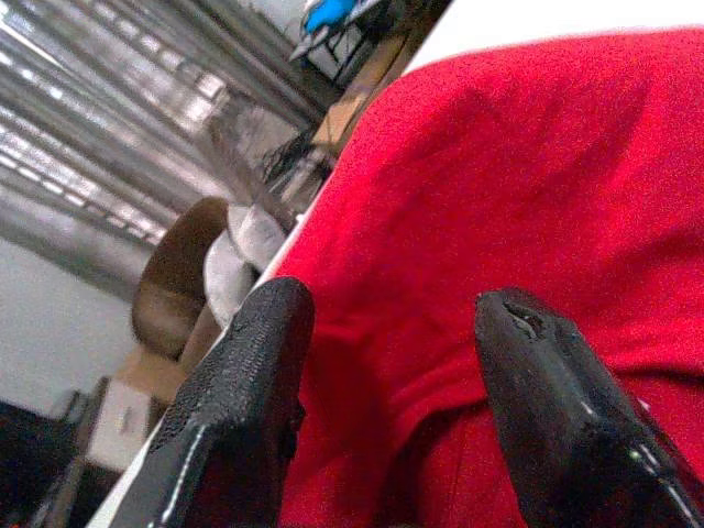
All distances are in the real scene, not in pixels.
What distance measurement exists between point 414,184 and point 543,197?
0.113 feet

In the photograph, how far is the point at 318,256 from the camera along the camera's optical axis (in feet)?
0.382

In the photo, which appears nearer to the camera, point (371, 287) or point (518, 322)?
point (518, 322)

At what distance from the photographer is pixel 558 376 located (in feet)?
0.214

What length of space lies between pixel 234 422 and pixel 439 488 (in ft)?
0.250

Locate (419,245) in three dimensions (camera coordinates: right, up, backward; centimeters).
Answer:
(1.7, 0.5, -11.8)

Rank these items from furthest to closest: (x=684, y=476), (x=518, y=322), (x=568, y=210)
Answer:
1. (x=568, y=210)
2. (x=518, y=322)
3. (x=684, y=476)

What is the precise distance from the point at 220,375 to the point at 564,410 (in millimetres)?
50

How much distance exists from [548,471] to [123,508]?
2.27 inches

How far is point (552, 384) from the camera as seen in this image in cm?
6.5

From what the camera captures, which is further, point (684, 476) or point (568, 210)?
point (568, 210)

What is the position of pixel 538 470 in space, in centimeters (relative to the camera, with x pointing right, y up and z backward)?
(2.8, -3.1, -6.7)

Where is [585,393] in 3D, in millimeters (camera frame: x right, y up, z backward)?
(33, -18, -62)

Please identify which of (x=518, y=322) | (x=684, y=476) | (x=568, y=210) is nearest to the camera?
(x=684, y=476)

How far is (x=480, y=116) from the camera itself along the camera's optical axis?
0.387ft

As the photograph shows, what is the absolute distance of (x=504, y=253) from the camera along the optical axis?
0.386ft

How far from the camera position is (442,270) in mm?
120

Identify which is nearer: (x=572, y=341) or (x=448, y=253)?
(x=572, y=341)

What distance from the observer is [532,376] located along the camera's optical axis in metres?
0.068

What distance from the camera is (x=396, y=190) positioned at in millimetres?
117

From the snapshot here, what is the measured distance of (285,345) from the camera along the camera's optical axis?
71mm

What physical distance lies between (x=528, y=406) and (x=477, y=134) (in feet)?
0.248

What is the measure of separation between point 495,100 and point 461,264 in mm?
45
